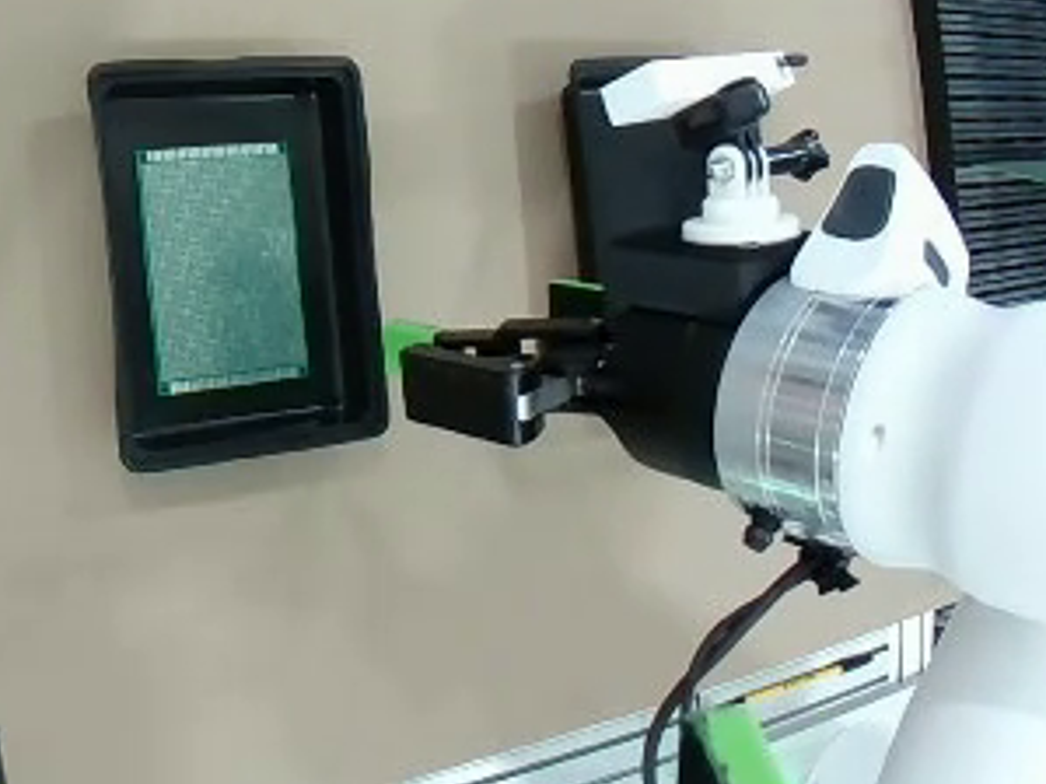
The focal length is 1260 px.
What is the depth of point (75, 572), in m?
0.60
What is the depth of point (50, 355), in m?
0.59
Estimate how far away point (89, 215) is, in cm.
59.3
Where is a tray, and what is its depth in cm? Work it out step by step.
Location: (344, 250)
Edges: (223, 59), (256, 457)
Apparent size = √((256 - 223)² + (457 - 59)²) = 399 px
Real size ≈ 19.1 cm
Depth = focal length · real size / apparent size = 1260 · 19.1 / 399 = 60.3 cm
